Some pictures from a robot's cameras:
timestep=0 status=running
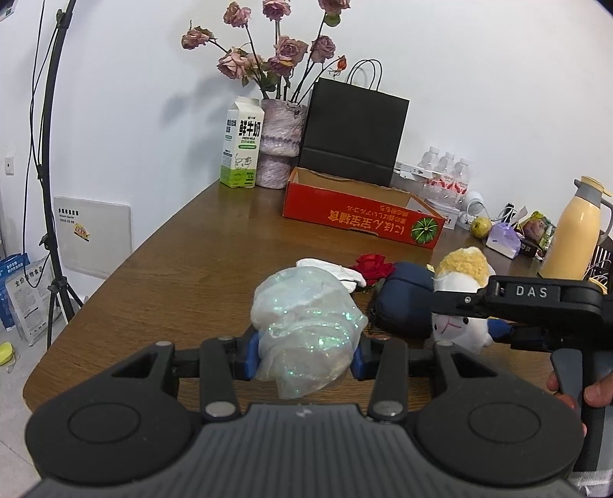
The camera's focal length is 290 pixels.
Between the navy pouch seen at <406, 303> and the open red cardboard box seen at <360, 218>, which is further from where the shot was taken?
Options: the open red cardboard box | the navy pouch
the open red cardboard box
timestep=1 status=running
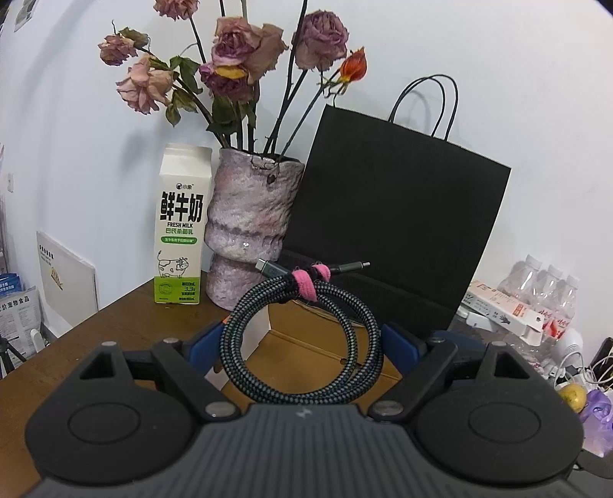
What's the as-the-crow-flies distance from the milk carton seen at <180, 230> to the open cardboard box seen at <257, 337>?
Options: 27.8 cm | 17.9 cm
17.9 cm
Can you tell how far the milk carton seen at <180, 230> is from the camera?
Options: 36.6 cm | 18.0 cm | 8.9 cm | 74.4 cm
36.6 cm
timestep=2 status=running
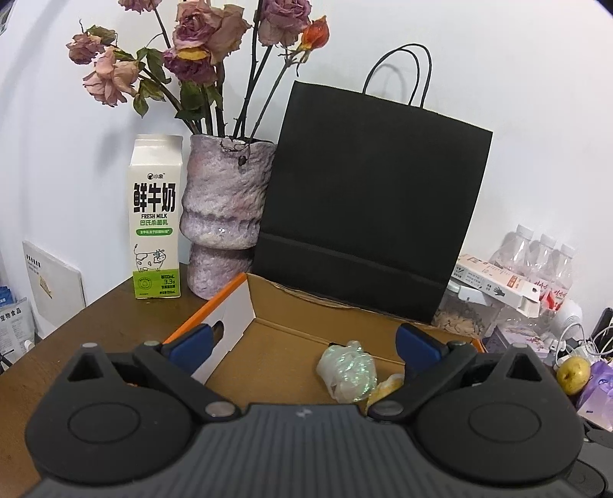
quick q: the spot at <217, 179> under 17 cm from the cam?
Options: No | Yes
No
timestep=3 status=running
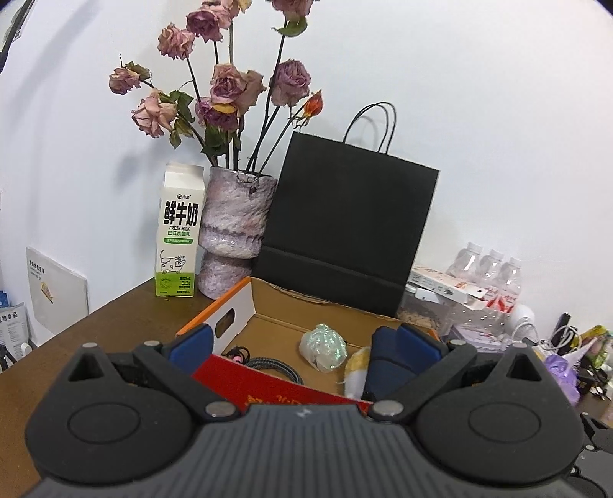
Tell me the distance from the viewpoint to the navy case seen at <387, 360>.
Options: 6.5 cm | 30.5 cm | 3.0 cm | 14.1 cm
30.5 cm
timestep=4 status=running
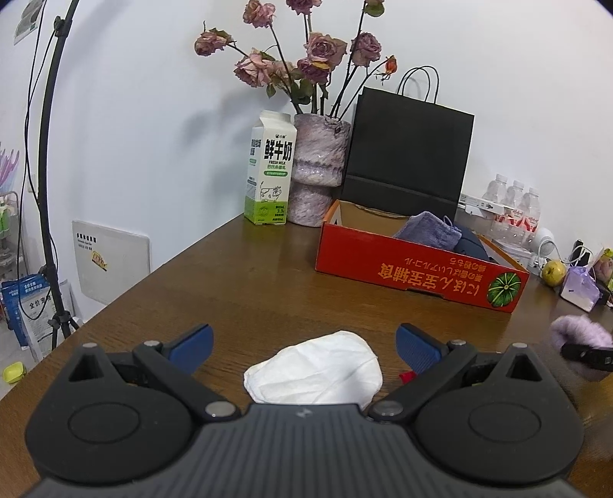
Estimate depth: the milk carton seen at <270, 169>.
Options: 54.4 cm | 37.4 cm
54.4 cm
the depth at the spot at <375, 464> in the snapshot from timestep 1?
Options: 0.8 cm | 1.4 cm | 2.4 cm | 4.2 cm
4.2 cm
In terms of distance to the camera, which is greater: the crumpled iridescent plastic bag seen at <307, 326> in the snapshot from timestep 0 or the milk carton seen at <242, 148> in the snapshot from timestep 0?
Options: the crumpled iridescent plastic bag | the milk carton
the milk carton
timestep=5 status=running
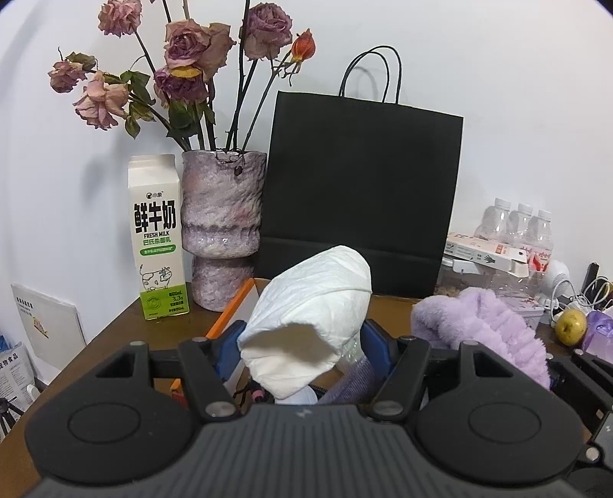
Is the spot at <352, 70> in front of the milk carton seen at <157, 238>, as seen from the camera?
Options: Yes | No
No
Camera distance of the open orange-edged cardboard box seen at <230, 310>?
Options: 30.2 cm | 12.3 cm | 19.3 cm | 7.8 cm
30.2 cm
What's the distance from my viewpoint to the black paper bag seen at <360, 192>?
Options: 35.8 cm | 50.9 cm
35.8 cm
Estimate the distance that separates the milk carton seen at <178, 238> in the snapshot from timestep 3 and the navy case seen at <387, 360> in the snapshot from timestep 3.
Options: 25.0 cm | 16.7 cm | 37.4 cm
37.4 cm
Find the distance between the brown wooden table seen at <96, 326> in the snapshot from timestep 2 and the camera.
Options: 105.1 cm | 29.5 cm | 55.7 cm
29.5 cm
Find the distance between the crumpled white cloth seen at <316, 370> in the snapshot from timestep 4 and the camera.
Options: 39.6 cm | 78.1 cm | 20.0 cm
20.0 cm
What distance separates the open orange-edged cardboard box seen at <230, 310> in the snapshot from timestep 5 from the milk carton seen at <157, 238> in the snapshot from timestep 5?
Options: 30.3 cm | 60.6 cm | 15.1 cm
15.1 cm
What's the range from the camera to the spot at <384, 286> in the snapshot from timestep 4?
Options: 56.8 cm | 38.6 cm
38.6 cm
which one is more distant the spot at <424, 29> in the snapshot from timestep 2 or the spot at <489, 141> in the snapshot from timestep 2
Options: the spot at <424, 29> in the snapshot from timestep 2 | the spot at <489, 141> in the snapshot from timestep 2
the spot at <424, 29> in the snapshot from timestep 2
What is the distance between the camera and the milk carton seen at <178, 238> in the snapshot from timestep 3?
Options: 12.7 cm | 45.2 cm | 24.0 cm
45.2 cm
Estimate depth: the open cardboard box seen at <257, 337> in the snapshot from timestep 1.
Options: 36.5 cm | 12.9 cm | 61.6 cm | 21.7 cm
36.5 cm
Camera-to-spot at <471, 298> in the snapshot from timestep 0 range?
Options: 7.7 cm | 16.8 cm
16.8 cm
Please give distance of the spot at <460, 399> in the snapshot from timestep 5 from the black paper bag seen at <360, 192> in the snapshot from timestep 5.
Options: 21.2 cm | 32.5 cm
32.5 cm
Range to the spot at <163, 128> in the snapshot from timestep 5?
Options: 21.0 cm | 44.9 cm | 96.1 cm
44.9 cm
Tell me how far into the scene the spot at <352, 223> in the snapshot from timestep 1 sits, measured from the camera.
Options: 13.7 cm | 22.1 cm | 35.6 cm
35.6 cm
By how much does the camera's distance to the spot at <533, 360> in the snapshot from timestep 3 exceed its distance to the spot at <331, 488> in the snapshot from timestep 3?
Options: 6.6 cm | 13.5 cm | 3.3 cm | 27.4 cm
3.3 cm
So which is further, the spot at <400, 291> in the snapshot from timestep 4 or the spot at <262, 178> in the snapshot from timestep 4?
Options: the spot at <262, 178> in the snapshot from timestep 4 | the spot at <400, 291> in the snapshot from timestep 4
the spot at <262, 178> in the snapshot from timestep 4
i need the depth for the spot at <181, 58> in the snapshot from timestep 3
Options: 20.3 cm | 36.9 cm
36.9 cm
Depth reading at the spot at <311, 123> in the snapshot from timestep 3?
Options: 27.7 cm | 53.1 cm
53.1 cm
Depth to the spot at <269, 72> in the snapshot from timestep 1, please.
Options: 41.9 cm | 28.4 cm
41.9 cm
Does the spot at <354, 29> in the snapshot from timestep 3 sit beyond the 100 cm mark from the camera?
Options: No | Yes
No
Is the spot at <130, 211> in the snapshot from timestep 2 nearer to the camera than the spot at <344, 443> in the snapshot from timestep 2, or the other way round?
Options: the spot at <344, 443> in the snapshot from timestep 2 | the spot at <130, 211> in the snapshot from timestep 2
the spot at <344, 443> in the snapshot from timestep 2
